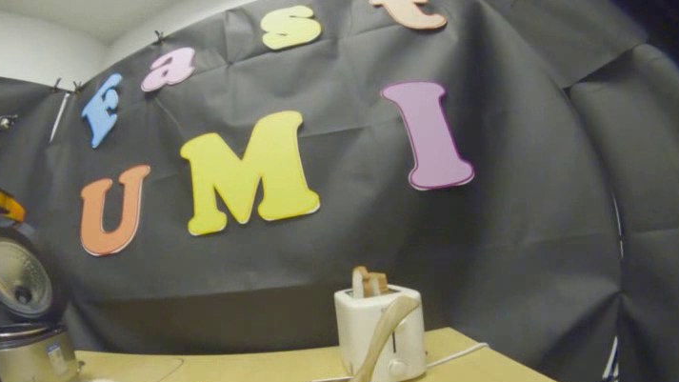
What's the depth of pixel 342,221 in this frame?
approx. 69.5 centimetres
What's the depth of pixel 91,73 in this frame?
approx. 123.2 centimetres
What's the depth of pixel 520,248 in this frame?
approx. 64.7 centimetres
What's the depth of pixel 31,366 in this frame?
approx. 22.7 centimetres
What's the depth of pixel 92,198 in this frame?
approx. 84.6 centimetres
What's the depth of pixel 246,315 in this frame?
approx. 66.6 centimetres
